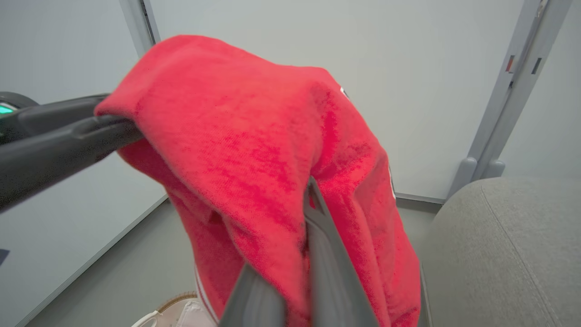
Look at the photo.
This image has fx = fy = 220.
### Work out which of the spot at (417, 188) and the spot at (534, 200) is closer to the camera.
The spot at (534, 200)

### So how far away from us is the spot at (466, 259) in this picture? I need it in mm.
318 mm

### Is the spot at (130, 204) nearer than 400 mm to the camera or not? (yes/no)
No

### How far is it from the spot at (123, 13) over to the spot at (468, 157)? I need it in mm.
1050 mm

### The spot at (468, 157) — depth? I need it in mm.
623 mm

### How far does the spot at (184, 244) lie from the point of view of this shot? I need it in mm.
753 mm

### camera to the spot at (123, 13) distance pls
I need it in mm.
599 mm

